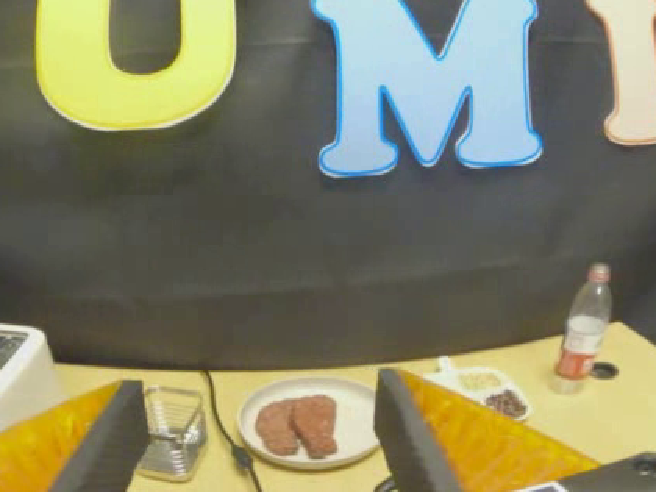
What depth does the camera see the surface at <580, 130> at in millimeters? Answer in JSON.
Answer:
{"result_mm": 753}
If I drew a straight line from the surface at <514, 141> to the surface at <164, 375>, how long would it be in millimeters? Answer in JSON.
Answer:
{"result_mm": 720}
Depth of the surface at <514, 141> from the viewer in millimeters? Answer in JSON.
Answer:
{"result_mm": 746}
